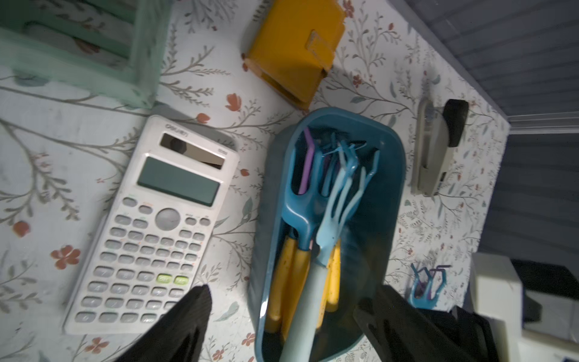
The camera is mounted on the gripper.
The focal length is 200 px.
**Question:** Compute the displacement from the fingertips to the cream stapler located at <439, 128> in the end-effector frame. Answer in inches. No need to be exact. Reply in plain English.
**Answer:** Expressed in the hand's own frame, the displacement to the cream stapler is 9 inches right, 1 inch up and 10 inches forward.

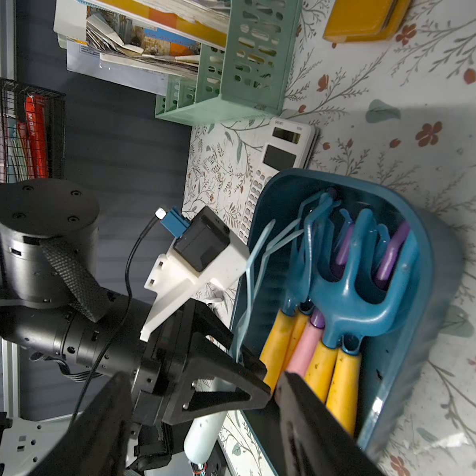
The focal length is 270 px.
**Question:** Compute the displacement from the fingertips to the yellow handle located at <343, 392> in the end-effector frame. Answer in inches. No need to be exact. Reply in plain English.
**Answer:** Expressed in the hand's own frame, the displacement to the yellow handle located at <343, 392> is 4 inches right, 5 inches down and 3 inches forward.

